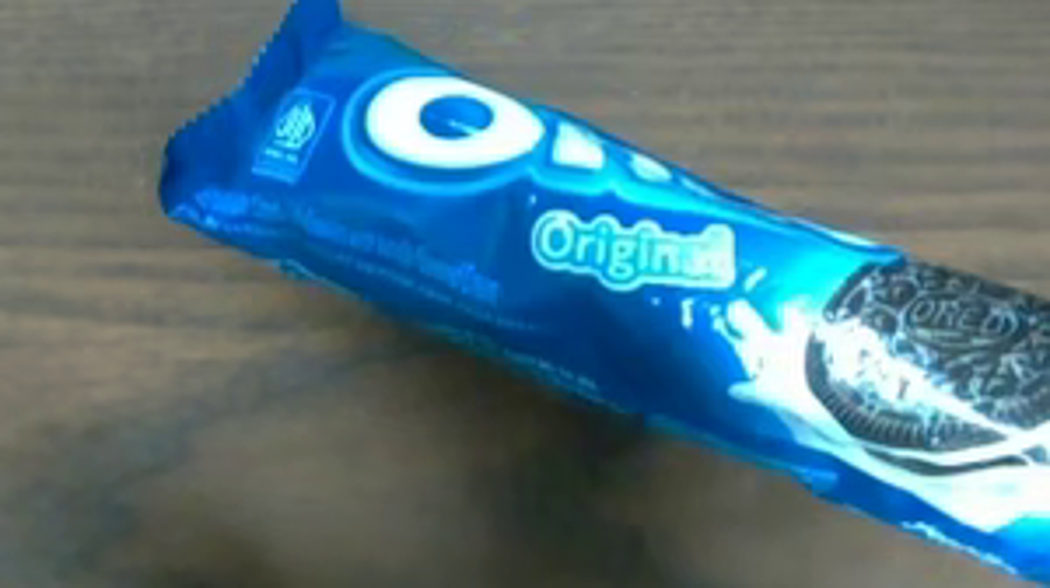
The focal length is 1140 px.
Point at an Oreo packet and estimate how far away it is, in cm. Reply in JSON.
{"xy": [1023, 428], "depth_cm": 16.6}
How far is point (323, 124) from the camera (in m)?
0.192
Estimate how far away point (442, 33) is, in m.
0.243
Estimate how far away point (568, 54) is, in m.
0.240
